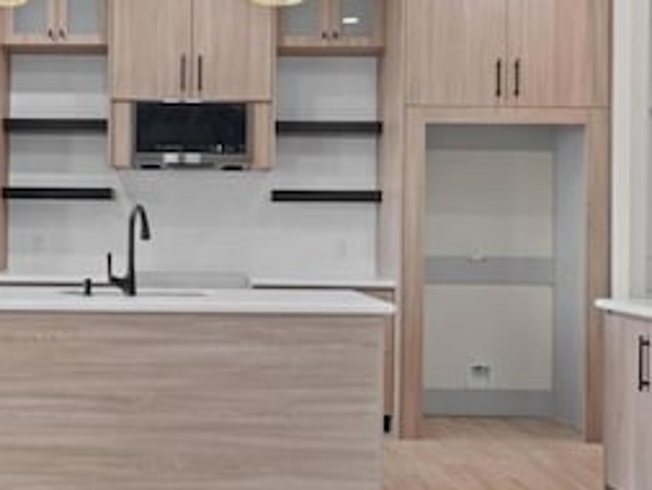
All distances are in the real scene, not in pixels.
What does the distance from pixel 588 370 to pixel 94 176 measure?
3.16 meters

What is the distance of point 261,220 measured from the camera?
602cm

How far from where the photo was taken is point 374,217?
6092 millimetres

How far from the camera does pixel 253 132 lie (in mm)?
5539

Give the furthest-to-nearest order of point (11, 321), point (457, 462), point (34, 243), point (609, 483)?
point (34, 243)
point (457, 462)
point (609, 483)
point (11, 321)

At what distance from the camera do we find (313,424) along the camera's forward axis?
3.36 m

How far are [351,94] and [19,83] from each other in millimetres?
2126

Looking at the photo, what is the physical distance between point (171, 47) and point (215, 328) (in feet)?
8.48

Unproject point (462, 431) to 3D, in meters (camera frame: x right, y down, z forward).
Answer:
(0.77, 1.08, 5.62)

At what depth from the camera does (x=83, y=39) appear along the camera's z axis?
5.43 meters

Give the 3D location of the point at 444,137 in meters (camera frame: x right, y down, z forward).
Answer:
(0.73, -0.68, 6.03)

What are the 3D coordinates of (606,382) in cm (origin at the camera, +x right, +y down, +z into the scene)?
(115, 57, 412)

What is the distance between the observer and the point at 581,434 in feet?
18.3

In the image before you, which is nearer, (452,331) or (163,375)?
(163,375)

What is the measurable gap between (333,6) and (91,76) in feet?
5.18

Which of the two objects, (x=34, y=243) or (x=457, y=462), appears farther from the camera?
(x=34, y=243)

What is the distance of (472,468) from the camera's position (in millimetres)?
4731

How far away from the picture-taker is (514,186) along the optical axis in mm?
6092

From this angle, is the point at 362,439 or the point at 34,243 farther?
the point at 34,243

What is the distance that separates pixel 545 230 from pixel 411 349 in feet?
4.35

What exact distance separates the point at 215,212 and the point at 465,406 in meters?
1.99

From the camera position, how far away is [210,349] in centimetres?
333

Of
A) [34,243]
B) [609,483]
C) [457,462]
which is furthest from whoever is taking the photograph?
[34,243]
